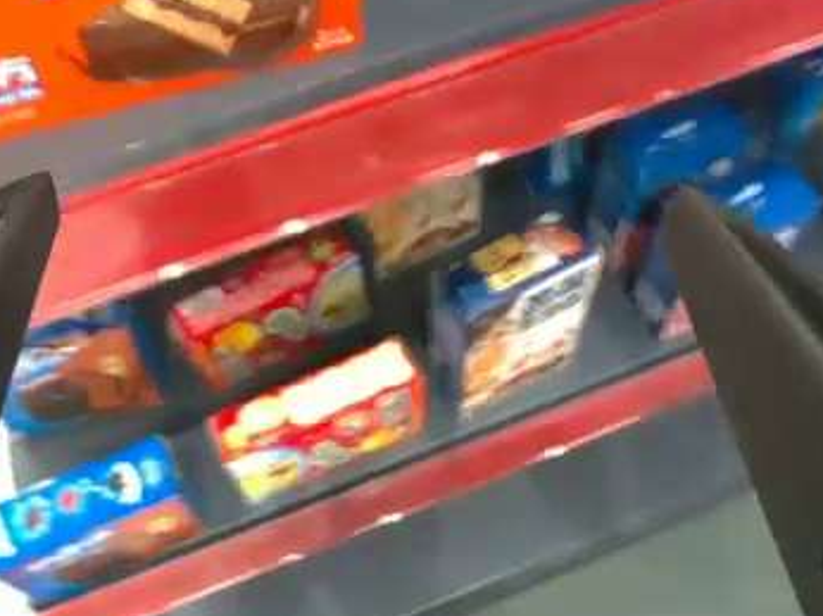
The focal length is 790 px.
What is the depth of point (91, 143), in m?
0.261
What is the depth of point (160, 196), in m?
0.258
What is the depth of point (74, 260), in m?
0.261
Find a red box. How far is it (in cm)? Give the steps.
Pixel: (348, 410)
Edge pixels: (224, 463), (422, 378)
Size in pixels = √((422 − 224)² + (463 − 378)²) = 215 px
Actual size ≈ 14.9 cm
Depth = focal length × actual size ÷ size in pixels = 790 × 14.9 ÷ 215 = 54.7 cm
